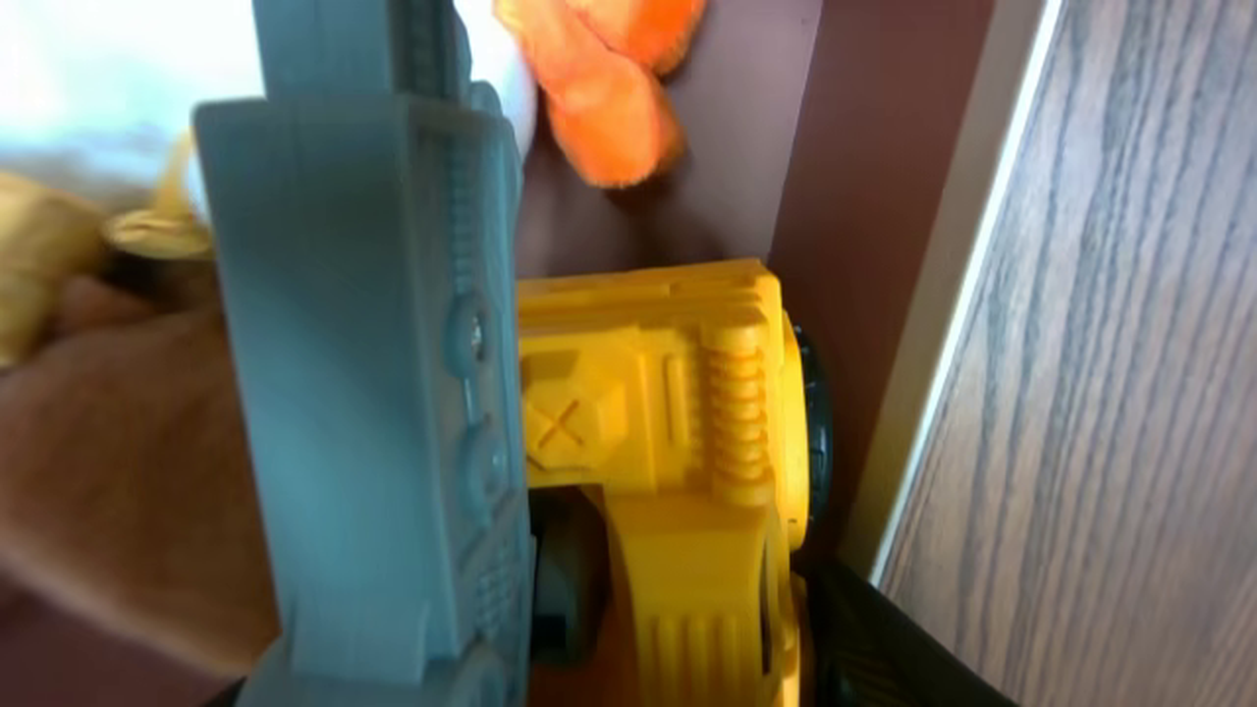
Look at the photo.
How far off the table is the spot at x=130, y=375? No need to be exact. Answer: 6 cm
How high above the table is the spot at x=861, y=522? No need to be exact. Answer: 8 cm
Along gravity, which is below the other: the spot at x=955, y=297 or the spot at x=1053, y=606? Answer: The spot at x=1053, y=606
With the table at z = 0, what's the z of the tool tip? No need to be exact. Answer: 9 cm
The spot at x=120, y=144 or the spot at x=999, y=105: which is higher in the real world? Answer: The spot at x=999, y=105
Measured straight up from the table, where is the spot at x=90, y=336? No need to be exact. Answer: 6 cm
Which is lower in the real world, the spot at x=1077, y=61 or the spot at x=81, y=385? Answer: The spot at x=1077, y=61
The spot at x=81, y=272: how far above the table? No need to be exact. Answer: 6 cm
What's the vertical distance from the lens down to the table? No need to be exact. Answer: 17 cm
